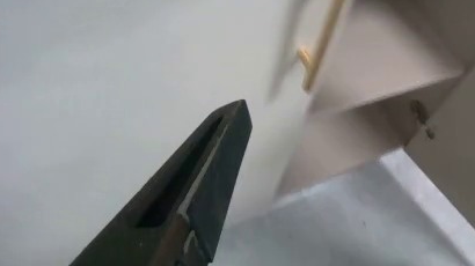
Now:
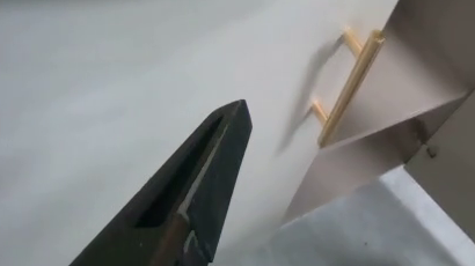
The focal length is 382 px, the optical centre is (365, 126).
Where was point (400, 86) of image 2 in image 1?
[395, 59]
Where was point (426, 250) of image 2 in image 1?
[425, 233]
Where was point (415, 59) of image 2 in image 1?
[412, 35]
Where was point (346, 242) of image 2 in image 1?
[345, 220]
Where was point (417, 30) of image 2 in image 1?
[416, 9]
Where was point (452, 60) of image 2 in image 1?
[450, 39]
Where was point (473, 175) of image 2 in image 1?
[470, 154]
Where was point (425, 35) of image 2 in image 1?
[424, 14]
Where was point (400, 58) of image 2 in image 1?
[397, 33]
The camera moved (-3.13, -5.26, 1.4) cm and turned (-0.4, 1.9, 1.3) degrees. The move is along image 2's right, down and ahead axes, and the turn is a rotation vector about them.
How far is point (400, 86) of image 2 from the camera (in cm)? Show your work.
Same point in image 1: (395, 59)
Lens distortion: small
Corrected for the turn = (395, 59) rotated by (0.4, -1.9, -1.3) degrees = (381, 56)
Shift in y = 56 - 86 = -30 px
Pixels from centre = 56 - 126 = -70 px
Depth = (focal length * move down - pixels from centre * move ahead) / shift = (382 * (-5.26) - (-70) * 1.4) / (-30) = (-2009.32 - (-98)) / (-30) = -1911.32 / (-30) = 63.7 cm
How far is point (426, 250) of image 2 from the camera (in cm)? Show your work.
Same point in image 1: (425, 233)
Lens distortion: small
Corrected for the turn = (425, 233) rotated by (0.4, -1.9, -1.3) degrees = (414, 228)
Shift in y = 228 - 250 = -22 px
Pixels from centre = 228 - 126 = 102 px
Depth = (focal length * move down - pixels from centre * move ahead) / shift = (382 * (-5.26) - 102 * 1.4) / (-22) = (-2009.32 - 142.8) / (-22) = -2152.12 / (-22) = 97.8 cm
